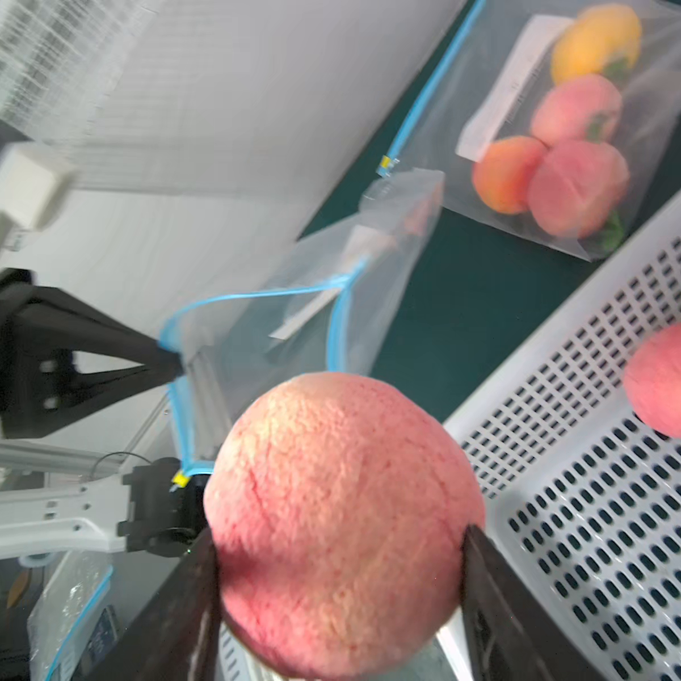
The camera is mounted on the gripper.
* **camera depth of the bag at column 654, row 50:** 32 centimeters
* **the pink peach at column 581, row 176 grip opening:** 7 centimeters
